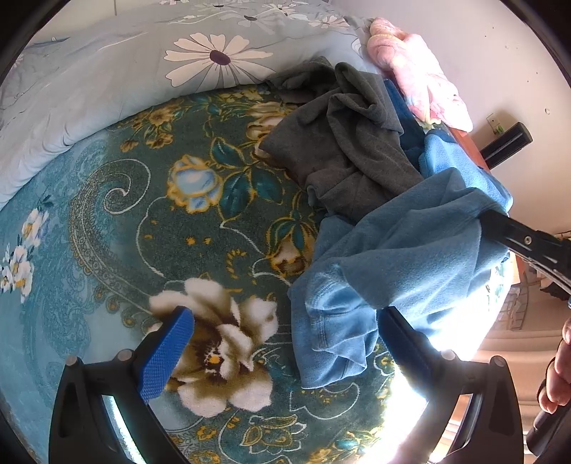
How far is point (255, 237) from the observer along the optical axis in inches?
10.02

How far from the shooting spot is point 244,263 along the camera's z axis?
244 mm

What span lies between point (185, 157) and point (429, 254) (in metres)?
0.301

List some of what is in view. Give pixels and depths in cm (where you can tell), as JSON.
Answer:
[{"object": "light blue fleece garment", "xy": [400, 256], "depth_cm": 11.2}, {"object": "green floral blanket", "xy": [186, 221], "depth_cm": 24.4}, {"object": "daisy-print quilt", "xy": [143, 71]}, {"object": "grey garment", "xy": [350, 142], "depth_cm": 24.3}]

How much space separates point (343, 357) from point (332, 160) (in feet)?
0.764

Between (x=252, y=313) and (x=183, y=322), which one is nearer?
(x=183, y=322)

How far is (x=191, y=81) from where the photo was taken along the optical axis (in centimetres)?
25.8

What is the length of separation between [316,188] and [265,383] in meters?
0.230

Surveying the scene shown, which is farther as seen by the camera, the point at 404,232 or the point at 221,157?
the point at 221,157

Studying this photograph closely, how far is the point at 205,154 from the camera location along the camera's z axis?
0.896 feet

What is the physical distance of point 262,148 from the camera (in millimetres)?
266

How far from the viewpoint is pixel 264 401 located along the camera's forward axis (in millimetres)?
203

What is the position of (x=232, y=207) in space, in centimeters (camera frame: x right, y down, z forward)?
(-6.2, -4.4, 25.9)

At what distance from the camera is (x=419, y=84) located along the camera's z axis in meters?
0.337

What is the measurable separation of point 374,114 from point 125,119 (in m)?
0.398

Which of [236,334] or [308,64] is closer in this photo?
[236,334]

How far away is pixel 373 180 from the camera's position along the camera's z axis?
0.226 meters

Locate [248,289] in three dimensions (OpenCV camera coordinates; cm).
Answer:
(-3.9, 5.1, 23.7)
